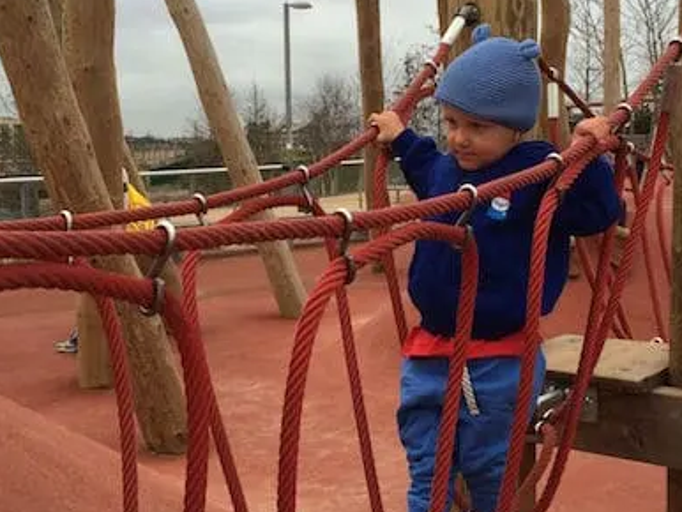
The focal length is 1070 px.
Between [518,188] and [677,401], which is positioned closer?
[518,188]

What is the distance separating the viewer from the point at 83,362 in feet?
21.8

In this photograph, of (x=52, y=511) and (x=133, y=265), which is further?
(x=133, y=265)

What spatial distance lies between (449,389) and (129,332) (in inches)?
146

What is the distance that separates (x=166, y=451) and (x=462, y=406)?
134 inches

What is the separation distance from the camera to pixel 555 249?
7.09 feet

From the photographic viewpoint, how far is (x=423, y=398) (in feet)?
6.84

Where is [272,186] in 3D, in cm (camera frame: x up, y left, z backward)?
(13, 13, -206)

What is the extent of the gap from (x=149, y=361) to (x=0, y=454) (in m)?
2.09

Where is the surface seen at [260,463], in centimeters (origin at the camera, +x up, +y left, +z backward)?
(-98, 38, -506)

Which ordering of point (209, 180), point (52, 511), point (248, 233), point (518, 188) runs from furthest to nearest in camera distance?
point (209, 180)
point (52, 511)
point (518, 188)
point (248, 233)

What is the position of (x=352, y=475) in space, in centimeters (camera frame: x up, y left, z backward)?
(-101, -5, -489)

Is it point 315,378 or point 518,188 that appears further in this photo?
point 315,378

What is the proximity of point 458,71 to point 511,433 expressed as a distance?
69 centimetres

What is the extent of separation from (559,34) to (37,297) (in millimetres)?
5631

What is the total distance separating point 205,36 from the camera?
8.42m

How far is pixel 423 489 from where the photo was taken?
81.3 inches

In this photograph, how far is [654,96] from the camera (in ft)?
8.83

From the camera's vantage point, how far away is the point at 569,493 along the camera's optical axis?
4.48 m

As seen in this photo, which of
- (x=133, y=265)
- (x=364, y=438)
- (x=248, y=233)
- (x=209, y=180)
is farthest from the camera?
(x=209, y=180)

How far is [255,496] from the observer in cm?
461

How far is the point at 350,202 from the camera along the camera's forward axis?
18.5 metres

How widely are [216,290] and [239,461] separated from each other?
557 cm
